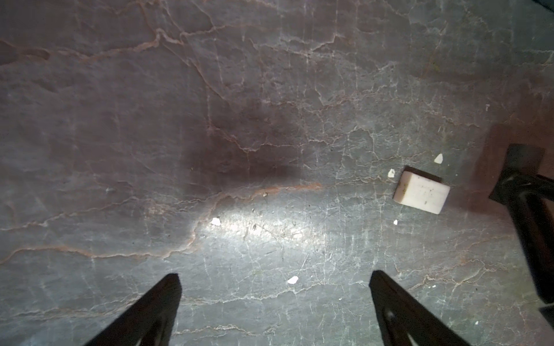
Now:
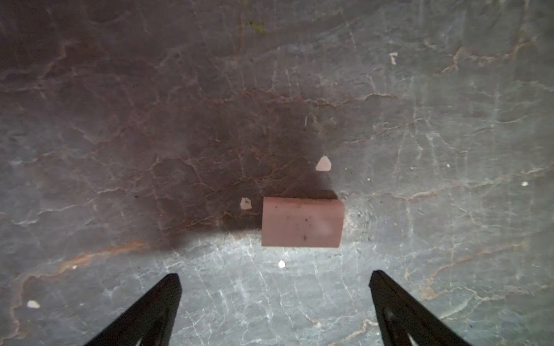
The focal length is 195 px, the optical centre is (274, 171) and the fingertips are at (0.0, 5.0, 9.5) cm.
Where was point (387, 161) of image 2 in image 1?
[468, 166]
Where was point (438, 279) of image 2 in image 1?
[470, 251]
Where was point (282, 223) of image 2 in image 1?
[418, 189]
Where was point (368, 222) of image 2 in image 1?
[448, 203]
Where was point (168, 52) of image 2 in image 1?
[388, 63]
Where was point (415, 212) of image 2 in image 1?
[471, 202]
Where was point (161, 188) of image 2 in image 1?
[348, 149]
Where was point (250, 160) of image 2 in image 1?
[404, 144]
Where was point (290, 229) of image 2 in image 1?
[420, 194]
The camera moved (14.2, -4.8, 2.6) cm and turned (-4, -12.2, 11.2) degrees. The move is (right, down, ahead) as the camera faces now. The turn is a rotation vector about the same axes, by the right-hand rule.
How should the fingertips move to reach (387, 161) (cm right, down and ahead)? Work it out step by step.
Match in image 1: (468, 166)
Lens distortion: small
With the camera's turn undone = (468, 166) rotated by (4, 12.2, -11.2) degrees = (570, 94)
Disparity in x = 570 - 387 = 183 px
Pixels from centre = 570 - 274 = 296 px
Depth = (focal length * move right - pixels from centre * move ahead) / disparity = (195 * 14.2 - 296 * 2.6) / 183 = (2769 - 769.6) / 183 = 1999.4 / 183 = 10.9 cm
Right of the camera = (x - centre x) * depth / focal length = (387 - 274) * 10.9 / 195 = 6.3 cm
Down from the camera = (y - centre y) * depth / focal length = (161 - 171) * 10.9 / 195 = -0.6 cm
Offset = (right, down, depth) - fingertips = (6.3, -0.6, 10.9) - (0.0, 5.0, 9.5) = (6.3, -5.6, 1.4) cm
Between the fingers? no
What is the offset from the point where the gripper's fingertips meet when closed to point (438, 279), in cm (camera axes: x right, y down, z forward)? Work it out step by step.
Match in image 1: (470, 251)
Lens distortion: small
With the camera's turn undone = (470, 251) rotated by (4, 12.2, -11.2) degrees = (587, 203)
Disparity in x = 587 - 438 = 149 px
Pixels from centre = 587 - 274 = 313 px
Depth = (focal length * move right - pixels from centre * move ahead) / disparity = (195 * 14.2 - 313 * 2.6) / 149 = (2769 - 813.8) / 149 = 1955.2 / 149 = 13.1 cm
Right of the camera ~ 11.0 cm
Down from the camera ~ 6.8 cm
Offset = (right, down, depth) - fingertips = (11.0, 6.8, 13.1) - (0.0, 5.0, 9.5) = (11.0, 1.8, 3.6) cm
Between the fingers? no
